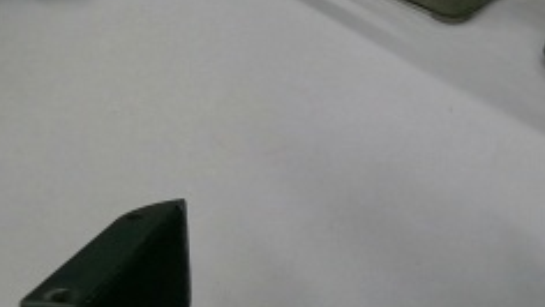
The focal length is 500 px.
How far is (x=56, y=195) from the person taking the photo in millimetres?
182

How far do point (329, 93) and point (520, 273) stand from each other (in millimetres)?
98

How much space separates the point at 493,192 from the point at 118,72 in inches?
6.29

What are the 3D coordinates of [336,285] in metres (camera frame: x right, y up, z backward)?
(0.018, -0.038, -0.140)

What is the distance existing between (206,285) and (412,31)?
0.138 meters

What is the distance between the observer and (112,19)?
25.4cm

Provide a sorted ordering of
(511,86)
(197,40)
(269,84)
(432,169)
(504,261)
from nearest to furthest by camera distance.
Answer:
(504,261) < (432,169) < (511,86) < (269,84) < (197,40)

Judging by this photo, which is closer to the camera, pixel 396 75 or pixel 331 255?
pixel 331 255

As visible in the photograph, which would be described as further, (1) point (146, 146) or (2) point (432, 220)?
(1) point (146, 146)

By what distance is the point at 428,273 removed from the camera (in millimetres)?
137

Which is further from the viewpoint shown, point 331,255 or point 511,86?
point 511,86

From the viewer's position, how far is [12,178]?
7.51 inches

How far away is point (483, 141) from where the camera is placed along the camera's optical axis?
167 millimetres

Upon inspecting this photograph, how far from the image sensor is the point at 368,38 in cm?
21.6

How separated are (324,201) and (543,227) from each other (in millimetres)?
68

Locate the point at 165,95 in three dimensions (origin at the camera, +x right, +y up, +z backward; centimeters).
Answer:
(-4.2, 2.3, -20.9)

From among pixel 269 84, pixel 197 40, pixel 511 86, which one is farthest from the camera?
pixel 197 40

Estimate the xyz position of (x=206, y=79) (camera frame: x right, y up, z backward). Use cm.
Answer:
(-2.6, 3.0, -21.3)

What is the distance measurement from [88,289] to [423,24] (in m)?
0.190

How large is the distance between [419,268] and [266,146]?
2.79 inches

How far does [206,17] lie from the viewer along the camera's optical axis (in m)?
0.244

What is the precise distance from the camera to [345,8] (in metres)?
0.233

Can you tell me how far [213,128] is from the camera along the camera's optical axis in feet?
0.631
